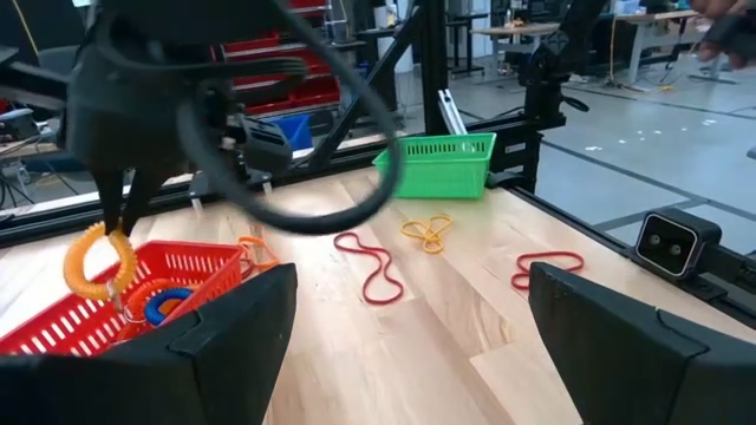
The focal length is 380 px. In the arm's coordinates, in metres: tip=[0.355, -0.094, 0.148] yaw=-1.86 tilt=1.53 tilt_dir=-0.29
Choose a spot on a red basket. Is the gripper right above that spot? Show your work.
Red basket: pixel (75, 329)
Going straight down, the gripper lands: below the picture
Gap right in the picture ≈ -0.269 m
Gap up in the picture ≈ 0.147 m
Picture right, in the arm's axes = (cos(yaw), sin(yaw)) = (cos(-1.86), sin(-1.86)) = (-0.285, -0.958)
Picture up, in the arm's axes = (-sin(yaw), cos(yaw)) = (0.958, -0.285)
Move = gap right × picture right + gap up × picture up = -0.269 × (-0.285, -0.958) + 0.147 × (0.958, -0.285) = (0.217, 0.216) m
Goal = tip + move = (0.355, -0.094) + (0.217, 0.216) = (0.572, 0.122) m
Length of the move = √(0.217² + 0.216²) = 0.306 m
Lined up (within 0.02 m)? 0.306 ≥ 0.02, so no
